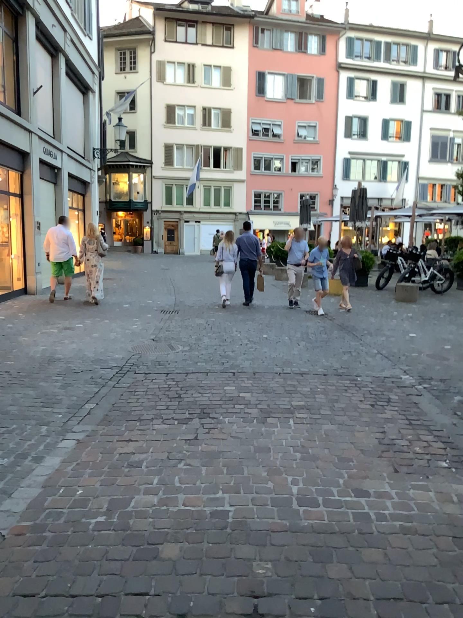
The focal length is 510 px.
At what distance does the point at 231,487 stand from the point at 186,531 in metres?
0.47

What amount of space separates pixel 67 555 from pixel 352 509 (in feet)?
4.44

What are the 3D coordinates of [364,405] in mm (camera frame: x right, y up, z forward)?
(1108, -856, 4219)

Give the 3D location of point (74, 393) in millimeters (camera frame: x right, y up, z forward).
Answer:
(-1376, -806, 4496)

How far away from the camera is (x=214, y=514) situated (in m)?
2.48

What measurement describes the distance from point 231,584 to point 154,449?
4.68 feet

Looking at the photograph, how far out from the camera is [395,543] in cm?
225

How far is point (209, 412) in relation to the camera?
4.03 meters

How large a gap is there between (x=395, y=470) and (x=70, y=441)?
2106 mm

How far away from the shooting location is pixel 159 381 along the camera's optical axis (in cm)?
491

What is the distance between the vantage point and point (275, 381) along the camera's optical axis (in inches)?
192

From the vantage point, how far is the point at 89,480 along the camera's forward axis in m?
2.88

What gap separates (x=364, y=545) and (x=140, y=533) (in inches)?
39.7

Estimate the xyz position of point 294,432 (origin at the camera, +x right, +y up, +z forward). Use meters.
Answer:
(0.45, -0.92, 3.59)

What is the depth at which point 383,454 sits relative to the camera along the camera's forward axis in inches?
127

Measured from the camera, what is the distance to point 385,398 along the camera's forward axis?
14.5 ft

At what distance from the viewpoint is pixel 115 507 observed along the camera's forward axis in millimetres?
2582
